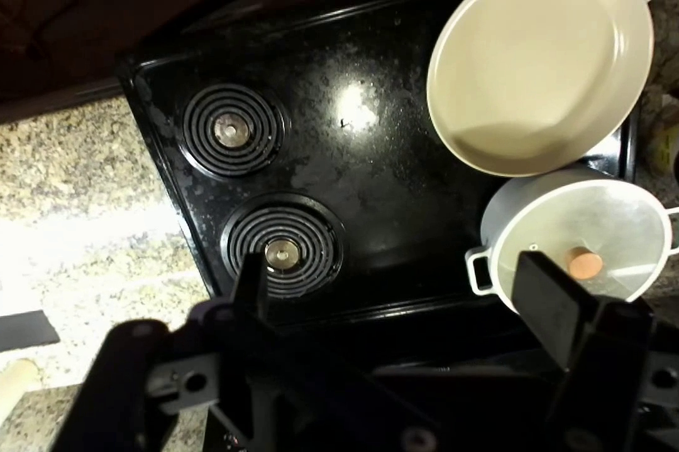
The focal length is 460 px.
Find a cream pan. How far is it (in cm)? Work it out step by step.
Position in the image: (537, 76)
Edges: (426, 88), (643, 88)
Size in pixels = 643 − 426 = 217 px
Real size ≈ 28.2 cm
Distance from the camera = focal length × real size / size in pixels = 460 × 28.2 / 217 = 59.8 cm
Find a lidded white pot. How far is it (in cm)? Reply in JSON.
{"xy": [568, 220], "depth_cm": 66.5}
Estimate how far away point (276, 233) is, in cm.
80.1
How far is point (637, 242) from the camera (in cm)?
67.4
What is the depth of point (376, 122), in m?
0.71
